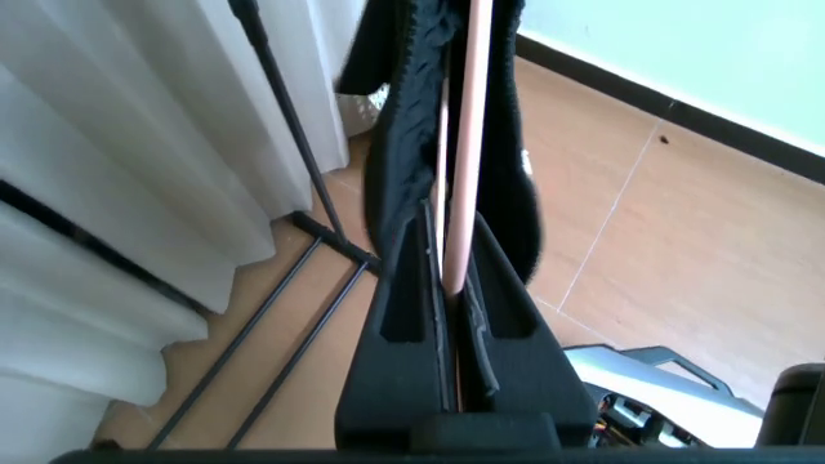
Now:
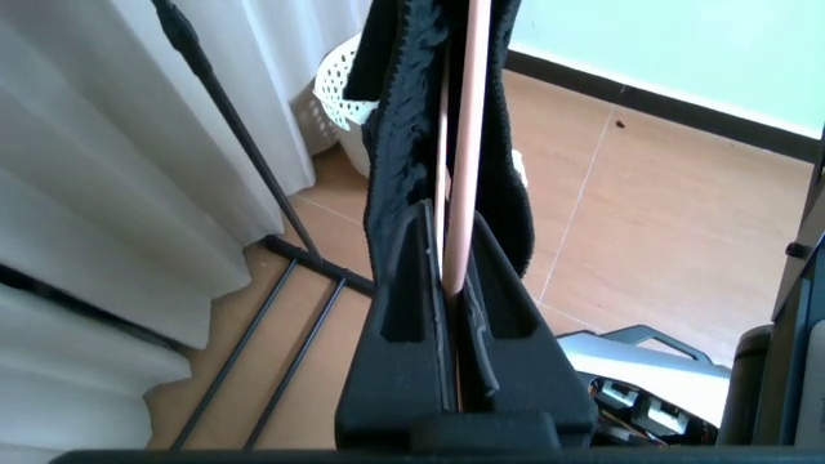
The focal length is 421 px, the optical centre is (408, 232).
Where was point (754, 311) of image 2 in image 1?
[785, 348]
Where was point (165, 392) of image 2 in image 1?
[182, 349]
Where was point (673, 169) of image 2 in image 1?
[714, 192]
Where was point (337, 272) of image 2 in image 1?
[359, 255]
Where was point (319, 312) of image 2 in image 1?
[337, 292]
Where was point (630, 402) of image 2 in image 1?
[642, 423]
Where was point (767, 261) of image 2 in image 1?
[801, 297]
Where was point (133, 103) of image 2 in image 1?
[185, 65]
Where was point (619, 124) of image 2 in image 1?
[663, 139]
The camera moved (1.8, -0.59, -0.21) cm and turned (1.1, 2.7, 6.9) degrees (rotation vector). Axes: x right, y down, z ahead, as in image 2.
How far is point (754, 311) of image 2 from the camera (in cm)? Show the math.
Same point in image 1: (785, 348)
Lens distortion: small
With the camera's turn undone = (785, 348) rotated by (-1.1, -2.7, -6.9) degrees = (763, 308)
Parallax in x = 763 - 754 = 9 px, too small to triangulate
Depth ~ 110.1 cm
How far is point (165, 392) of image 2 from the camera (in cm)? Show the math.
Same point in image 1: (182, 349)
Lens distortion: small
With the camera's turn undone = (182, 349) rotated by (-1.1, -2.7, -6.9) degrees = (171, 389)
Parallax in x = 171 - 165 = 6 px, too small to triangulate
Depth ~ 109.1 cm
